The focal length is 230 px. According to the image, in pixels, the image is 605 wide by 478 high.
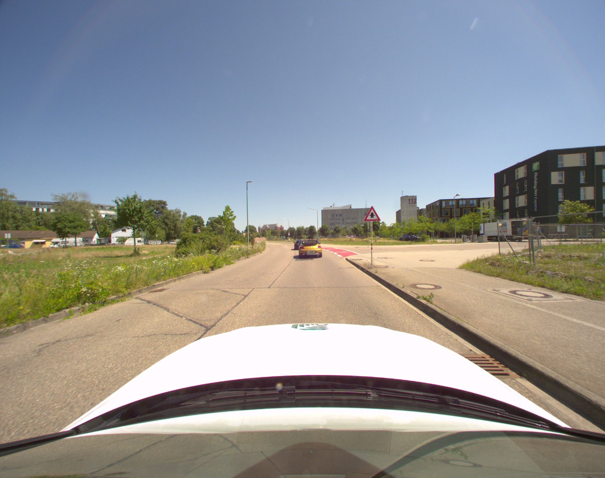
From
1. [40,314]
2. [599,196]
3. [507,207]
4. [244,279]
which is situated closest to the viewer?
[40,314]

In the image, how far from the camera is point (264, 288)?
678cm

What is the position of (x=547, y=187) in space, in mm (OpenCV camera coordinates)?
(44352, -9222, 41763)

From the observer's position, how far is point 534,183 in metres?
44.6

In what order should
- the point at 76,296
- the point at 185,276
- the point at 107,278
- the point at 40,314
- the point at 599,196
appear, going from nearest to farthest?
the point at 40,314
the point at 76,296
the point at 107,278
the point at 185,276
the point at 599,196

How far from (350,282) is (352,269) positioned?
3061 millimetres

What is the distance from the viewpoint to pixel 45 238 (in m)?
61.7

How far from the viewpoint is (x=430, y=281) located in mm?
6598

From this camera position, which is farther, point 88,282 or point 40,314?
point 88,282

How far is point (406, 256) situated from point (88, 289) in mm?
15100

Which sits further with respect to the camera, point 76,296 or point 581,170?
point 581,170

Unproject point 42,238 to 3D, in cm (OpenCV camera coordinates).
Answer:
(-7161, 34, 6131)

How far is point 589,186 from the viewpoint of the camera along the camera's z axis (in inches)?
1576

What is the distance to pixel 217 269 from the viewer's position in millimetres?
12106

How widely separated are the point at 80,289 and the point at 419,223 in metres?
52.9

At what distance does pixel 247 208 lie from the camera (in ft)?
85.4

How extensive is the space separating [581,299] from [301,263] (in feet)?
35.1

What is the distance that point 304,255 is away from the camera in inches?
663

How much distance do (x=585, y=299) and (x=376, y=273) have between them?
4.84 metres

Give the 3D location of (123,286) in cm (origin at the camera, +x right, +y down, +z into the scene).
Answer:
(-535, 140, 662)

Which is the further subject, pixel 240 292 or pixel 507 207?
pixel 507 207

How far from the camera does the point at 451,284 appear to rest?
6.14 m

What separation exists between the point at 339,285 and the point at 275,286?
6.69ft
